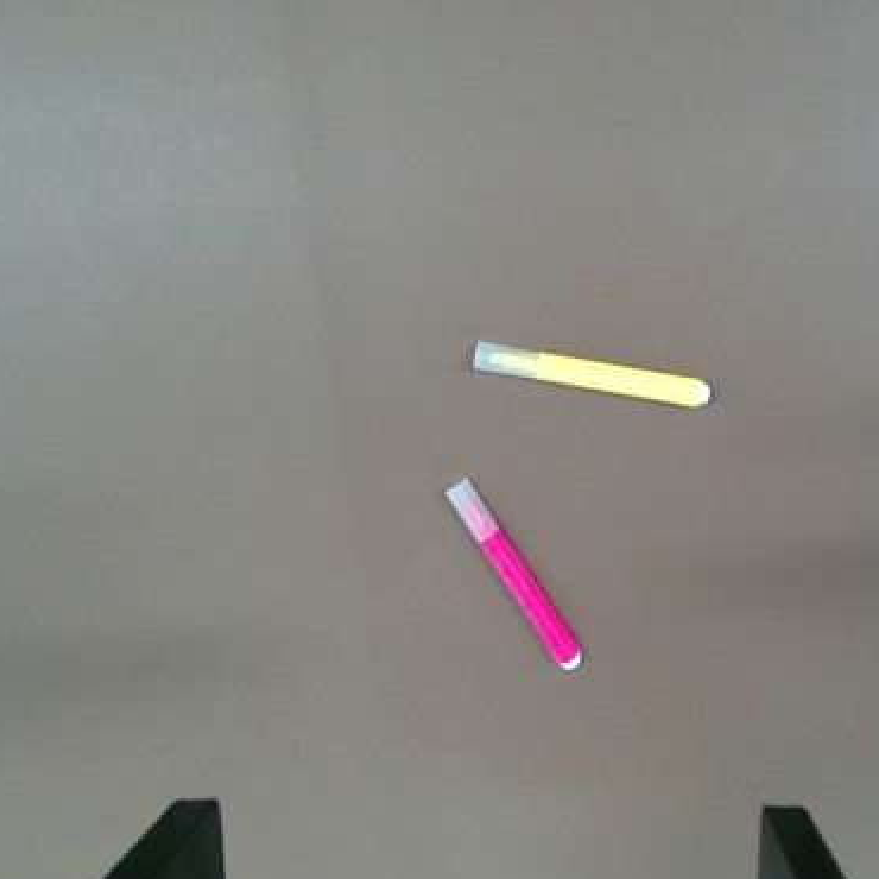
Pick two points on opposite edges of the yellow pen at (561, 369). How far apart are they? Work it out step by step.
Physical size ≈ 13.4 cm
Endpoints: (473, 355), (710, 395)
Size in pixels = √((710 - 473)² + (395 - 355)²) = 240 px
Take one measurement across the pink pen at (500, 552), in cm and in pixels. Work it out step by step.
Physical size ≈ 13.4 cm
Endpoints: (455, 484), (576, 666)
Size in pixels = √((576 - 455)² + (666 - 484)²) = 219 px
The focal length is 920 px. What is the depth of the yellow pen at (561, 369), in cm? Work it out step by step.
Distance from the camera = focal length × physical size / size in pixels = 920 × 13.4 / 240 = 51.4 cm
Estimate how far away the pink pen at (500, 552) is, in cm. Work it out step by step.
Distance from the camera = focal length × physical size / size in pixels = 920 × 13.4 / 219 = 56.3 cm
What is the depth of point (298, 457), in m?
0.53
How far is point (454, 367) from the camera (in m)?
0.52
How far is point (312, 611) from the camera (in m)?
0.56
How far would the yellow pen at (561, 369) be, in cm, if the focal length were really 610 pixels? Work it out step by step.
Distance from the camera = focal length × physical size / size in pixels = 610 × 13.4 / 240 = 34.1 cm
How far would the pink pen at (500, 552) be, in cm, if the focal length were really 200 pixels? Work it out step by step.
Distance from the camera = focal length × physical size / size in pixels = 200 × 13.4 / 219 = 12.2 cm
